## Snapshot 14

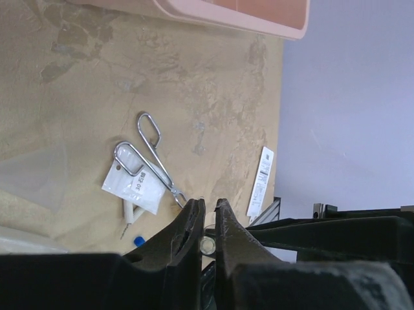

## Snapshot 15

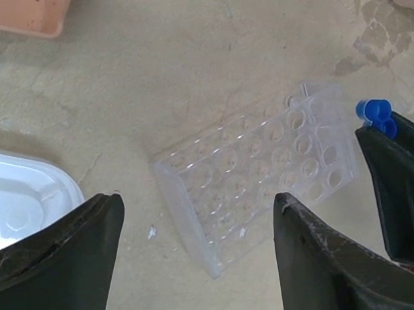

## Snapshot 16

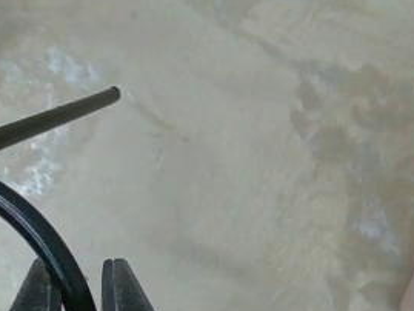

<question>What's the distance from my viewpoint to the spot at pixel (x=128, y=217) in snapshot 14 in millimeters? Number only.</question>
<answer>353</answer>
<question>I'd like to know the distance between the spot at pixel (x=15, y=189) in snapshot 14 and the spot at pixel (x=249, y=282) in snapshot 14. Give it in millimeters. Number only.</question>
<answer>280</answer>
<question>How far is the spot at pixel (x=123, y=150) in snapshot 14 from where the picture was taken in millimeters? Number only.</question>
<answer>331</answer>
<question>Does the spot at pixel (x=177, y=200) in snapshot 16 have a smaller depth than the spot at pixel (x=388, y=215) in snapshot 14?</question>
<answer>no</answer>
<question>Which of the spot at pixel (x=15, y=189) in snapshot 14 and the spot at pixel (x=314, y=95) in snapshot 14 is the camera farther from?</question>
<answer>spot at pixel (x=314, y=95) in snapshot 14</answer>
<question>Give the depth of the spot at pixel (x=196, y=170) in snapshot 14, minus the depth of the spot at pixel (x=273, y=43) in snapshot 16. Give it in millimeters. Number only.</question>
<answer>134</answer>
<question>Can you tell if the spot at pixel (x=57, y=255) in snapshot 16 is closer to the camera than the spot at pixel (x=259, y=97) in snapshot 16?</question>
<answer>yes</answer>
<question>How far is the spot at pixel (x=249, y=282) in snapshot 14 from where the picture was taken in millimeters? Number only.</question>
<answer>31</answer>
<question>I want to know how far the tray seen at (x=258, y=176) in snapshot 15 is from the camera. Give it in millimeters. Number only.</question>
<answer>312</answer>
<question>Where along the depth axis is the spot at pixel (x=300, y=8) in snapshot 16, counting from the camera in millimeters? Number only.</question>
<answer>338</answer>
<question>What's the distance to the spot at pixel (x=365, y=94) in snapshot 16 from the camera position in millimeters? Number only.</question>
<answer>331</answer>
